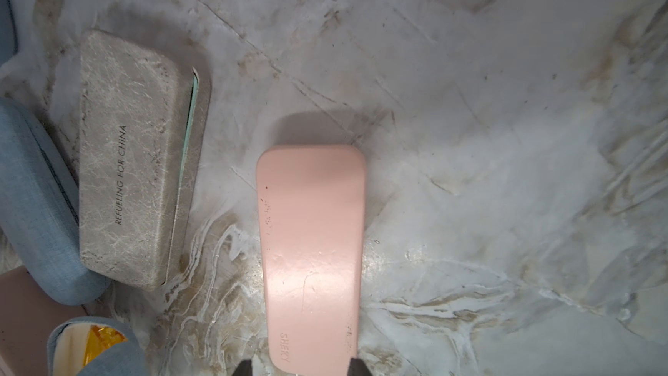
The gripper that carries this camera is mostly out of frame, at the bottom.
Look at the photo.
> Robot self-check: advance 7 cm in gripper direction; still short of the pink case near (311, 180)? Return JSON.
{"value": true}
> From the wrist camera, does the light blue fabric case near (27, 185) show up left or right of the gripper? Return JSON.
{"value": "left"}
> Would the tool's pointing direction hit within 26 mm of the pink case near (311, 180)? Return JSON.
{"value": false}
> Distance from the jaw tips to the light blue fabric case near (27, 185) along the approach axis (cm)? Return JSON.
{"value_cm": 11.8}
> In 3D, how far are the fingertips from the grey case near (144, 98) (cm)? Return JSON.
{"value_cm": 16.8}
